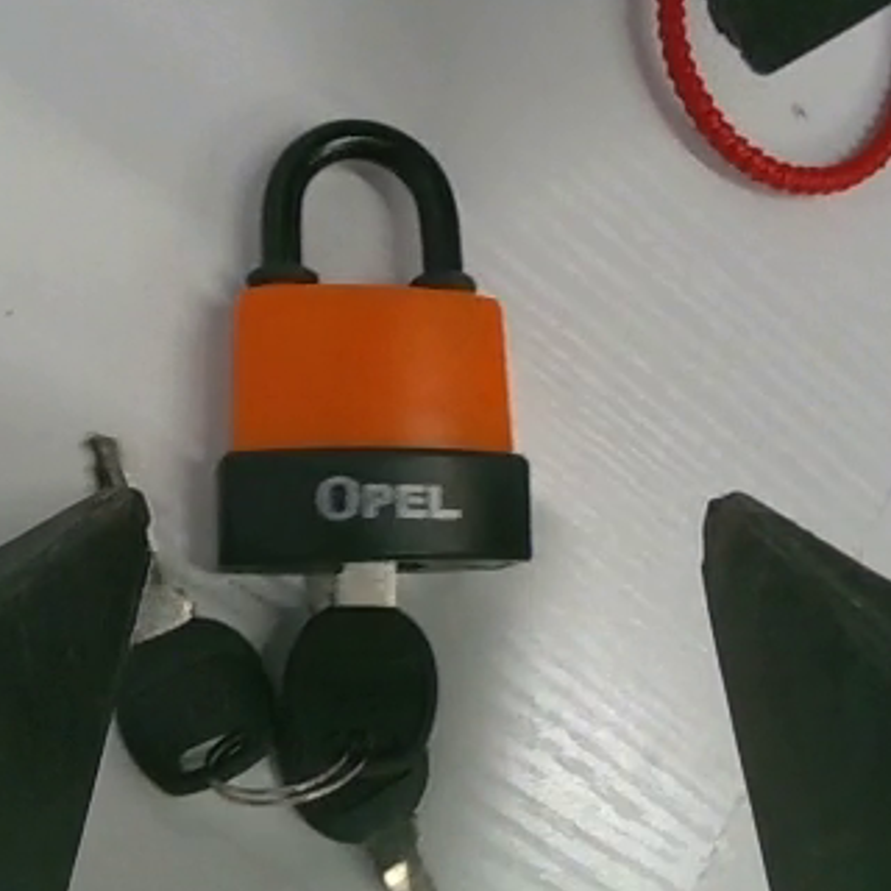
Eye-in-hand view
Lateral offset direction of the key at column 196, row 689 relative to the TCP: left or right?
left
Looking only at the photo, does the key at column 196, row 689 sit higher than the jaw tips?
no
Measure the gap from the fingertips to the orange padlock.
17 mm
